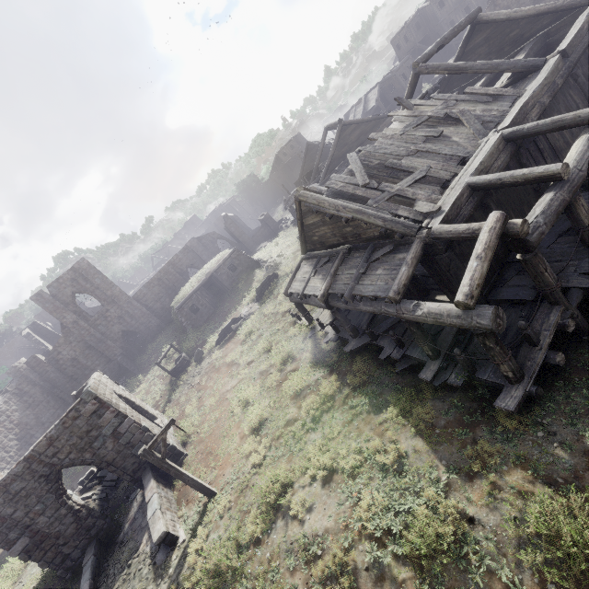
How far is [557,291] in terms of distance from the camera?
7.43 metres

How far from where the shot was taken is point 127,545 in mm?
11930

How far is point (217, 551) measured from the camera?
816 centimetres

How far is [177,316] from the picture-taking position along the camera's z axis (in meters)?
27.1

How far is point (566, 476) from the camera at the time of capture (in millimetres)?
5715

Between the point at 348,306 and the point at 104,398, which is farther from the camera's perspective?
the point at 104,398

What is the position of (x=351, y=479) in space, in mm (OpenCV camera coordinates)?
(1589, 5179, 8266)

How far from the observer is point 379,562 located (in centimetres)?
637

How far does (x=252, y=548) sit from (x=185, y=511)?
194 inches

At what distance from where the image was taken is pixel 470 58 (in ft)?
54.5

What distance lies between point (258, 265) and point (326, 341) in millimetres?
17097

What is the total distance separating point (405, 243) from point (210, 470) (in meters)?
12.5

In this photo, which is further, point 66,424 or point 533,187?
point 66,424

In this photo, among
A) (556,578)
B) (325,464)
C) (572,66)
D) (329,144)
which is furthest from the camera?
(329,144)

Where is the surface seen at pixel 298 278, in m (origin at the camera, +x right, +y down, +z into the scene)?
(0.23, -0.89, 16.28)

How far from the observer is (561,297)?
24.5ft

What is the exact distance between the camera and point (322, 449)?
9875mm

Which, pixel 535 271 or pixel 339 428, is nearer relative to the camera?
pixel 535 271

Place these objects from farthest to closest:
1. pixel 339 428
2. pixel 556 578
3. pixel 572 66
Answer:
pixel 572 66 > pixel 339 428 > pixel 556 578

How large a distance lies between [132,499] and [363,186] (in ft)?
59.6

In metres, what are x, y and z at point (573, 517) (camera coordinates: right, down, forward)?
(5.03, 4.02, 5.31)

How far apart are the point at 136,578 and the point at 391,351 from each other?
1177 cm

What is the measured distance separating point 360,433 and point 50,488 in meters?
13.1
